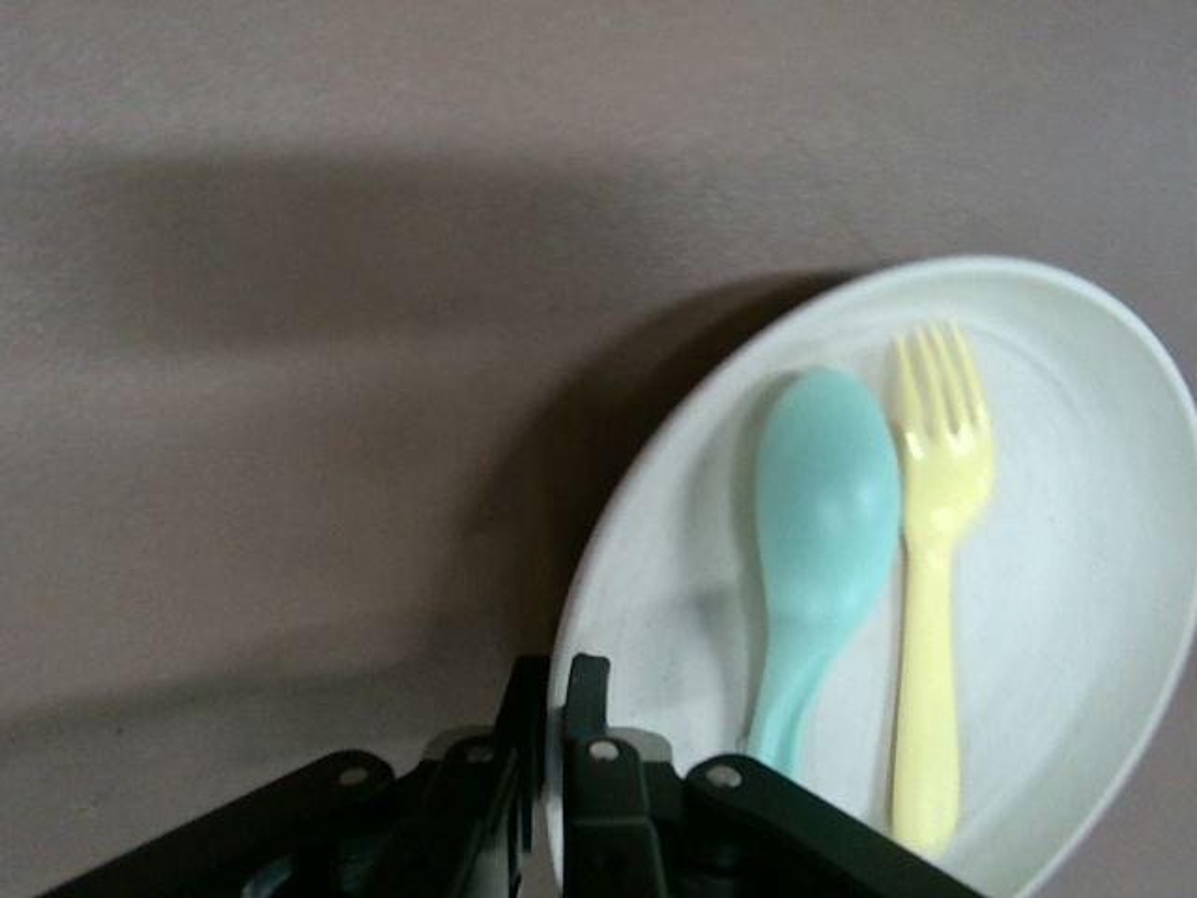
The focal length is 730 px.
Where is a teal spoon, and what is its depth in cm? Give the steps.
Pixel: (829, 494)
Endpoints: (764, 572), (885, 576)
Size in the image = √((885 - 764)² + (576 - 572)²) = 121 px
True size ≈ 2.8 cm
Distance = focal length · true size / size in the image = 730 · 2.8 / 121 = 16.9 cm
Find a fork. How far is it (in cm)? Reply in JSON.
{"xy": [945, 440], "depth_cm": 17.7}
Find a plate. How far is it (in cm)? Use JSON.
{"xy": [1074, 593], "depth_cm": 21.4}
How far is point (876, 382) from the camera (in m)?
0.172
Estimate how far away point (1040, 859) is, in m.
0.216
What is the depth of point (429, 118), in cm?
12.3
